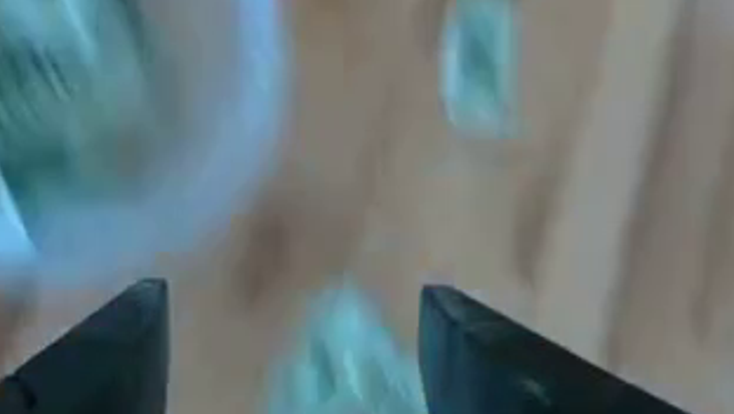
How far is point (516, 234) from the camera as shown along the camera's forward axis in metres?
0.316

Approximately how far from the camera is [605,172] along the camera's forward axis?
347mm

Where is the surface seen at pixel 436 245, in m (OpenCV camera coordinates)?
(0.024, 0.014, 0.294)

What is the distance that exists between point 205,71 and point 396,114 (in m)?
0.122

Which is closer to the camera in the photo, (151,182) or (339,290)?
(151,182)

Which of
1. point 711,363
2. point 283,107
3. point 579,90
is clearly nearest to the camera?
point 283,107

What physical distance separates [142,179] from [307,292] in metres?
0.104

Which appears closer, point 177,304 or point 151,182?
point 151,182

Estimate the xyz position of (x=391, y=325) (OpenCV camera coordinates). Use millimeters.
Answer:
(8, 42, 279)

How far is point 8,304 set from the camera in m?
0.208

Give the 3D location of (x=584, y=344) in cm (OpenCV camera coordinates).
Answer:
(8.6, 5.6, 33.0)

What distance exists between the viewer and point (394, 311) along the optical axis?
11.04 inches

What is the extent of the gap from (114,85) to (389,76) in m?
0.139

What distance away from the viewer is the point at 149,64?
0.178 m

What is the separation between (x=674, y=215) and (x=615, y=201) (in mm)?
37

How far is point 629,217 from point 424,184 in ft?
0.355

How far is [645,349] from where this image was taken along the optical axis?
0.348 metres

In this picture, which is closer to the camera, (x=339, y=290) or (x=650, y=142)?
(x=339, y=290)

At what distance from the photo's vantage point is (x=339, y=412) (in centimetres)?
25.9

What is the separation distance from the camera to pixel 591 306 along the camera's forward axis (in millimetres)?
334

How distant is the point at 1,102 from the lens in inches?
6.03

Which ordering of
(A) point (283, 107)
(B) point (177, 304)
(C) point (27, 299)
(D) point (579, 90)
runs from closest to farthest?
(C) point (27, 299) < (B) point (177, 304) < (A) point (283, 107) < (D) point (579, 90)

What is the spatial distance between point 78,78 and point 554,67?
0.226 meters
